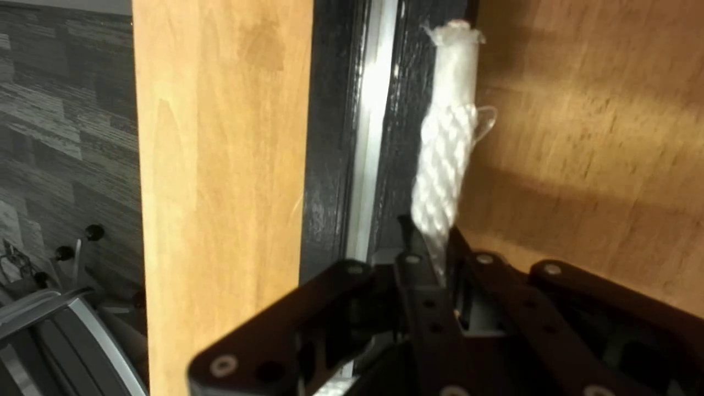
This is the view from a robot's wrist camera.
**Of pixel <583, 318> and pixel <441, 218>, which has the smaller depth?
A. pixel <441, 218>
B. pixel <583, 318>**
B

**How far into the scene is pixel <635, 133>, counting from the camera?
A. 0.172 m
B. 0.107 m**
A

**Depth ordering question: pixel <92, 35> in front of pixel <392, 128> relative to the camera?
A. No
B. Yes**
A

**Is pixel <119, 324> less than 0.9 m out from the lens?
A. Yes
B. No**
B

**How far away does pixel <28, 323> sit from the point where this was shot?
A. 0.240 m
B. 0.117 m
C. 1.017 m
D. 0.494 m**
C

**I need the actual distance from pixel <583, 318> to pixel <119, 324>, not the on-screen one.
A. 2.275 m
B. 1.279 m**
B

